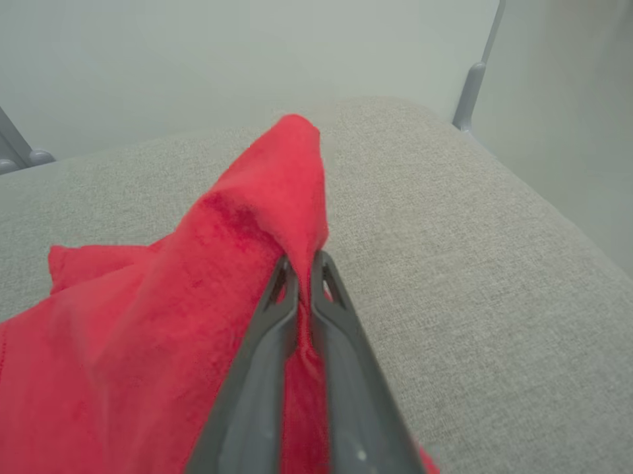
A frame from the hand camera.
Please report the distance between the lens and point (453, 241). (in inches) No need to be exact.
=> Estimated at 10 inches.
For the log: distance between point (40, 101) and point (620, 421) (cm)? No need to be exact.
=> It's about 79 centimeters.
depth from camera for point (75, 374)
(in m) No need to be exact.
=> 0.14 meters.
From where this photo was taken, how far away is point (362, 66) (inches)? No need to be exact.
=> Around 26 inches.
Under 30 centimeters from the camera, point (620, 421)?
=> Yes.
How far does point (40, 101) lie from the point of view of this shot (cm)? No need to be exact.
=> Point (40, 101) sits about 51 centimeters away.
